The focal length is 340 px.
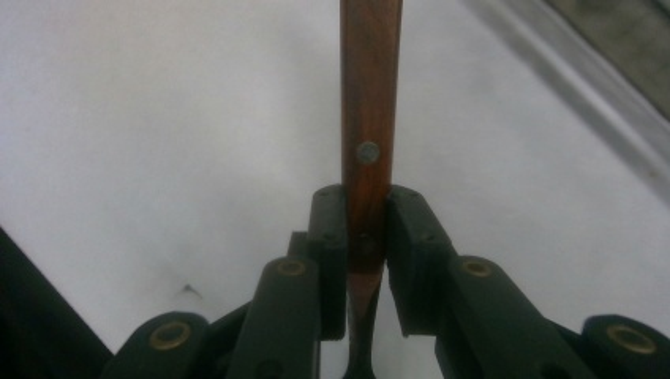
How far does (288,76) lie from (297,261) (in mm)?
104

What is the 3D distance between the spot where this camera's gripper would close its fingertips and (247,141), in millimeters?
67

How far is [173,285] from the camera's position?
15.2 centimetres

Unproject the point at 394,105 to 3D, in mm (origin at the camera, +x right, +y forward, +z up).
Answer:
(13, 78, 19)

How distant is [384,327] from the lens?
0.478ft

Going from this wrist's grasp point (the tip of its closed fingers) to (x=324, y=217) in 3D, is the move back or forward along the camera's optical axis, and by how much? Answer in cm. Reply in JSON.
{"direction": "back", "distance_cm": 3.3}

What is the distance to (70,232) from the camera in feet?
0.506

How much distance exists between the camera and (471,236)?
0.144m

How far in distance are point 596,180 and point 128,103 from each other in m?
0.205

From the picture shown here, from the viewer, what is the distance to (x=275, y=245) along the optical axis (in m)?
0.149

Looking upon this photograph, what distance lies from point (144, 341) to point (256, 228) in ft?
0.318

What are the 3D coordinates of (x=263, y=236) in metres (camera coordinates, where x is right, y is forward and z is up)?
(-0.031, 0.150, -0.020)

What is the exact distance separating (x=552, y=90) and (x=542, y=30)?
26 mm

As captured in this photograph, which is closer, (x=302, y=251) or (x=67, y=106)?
(x=302, y=251)

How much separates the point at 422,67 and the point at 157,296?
15.4 centimetres

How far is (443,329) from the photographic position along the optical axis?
6.8 cm

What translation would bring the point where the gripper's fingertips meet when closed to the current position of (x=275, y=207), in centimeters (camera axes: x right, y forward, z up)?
(-3.4, 3.7, -0.1)

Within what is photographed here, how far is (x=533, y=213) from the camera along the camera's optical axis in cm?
14.3

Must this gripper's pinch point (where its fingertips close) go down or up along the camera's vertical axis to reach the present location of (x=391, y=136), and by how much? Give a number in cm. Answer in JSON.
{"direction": "up", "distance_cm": 1.9}

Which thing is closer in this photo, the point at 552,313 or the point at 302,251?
the point at 302,251

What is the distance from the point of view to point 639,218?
14.0 centimetres

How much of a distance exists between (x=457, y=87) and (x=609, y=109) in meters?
0.063

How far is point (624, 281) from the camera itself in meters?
0.140

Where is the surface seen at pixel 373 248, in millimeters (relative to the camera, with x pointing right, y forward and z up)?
(10, 87, -15)
